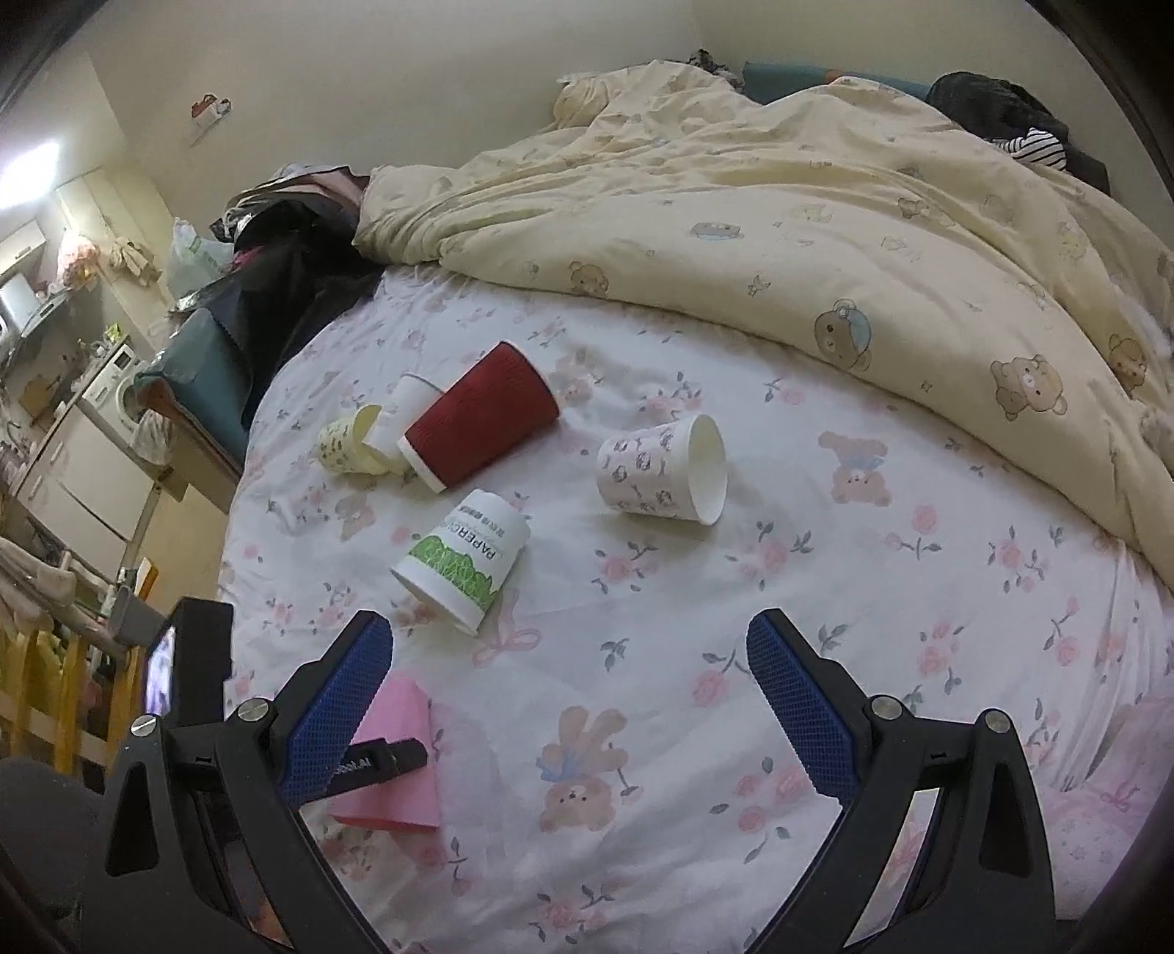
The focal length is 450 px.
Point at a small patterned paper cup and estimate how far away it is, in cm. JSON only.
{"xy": [661, 470], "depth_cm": 26.6}
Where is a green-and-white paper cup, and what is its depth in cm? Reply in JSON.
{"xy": [463, 562], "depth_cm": 27.0}
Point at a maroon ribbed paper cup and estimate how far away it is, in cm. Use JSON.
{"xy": [481, 426], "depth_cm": 35.9}
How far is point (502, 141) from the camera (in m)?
1.192
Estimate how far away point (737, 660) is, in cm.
23.2
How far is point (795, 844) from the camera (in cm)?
15.2
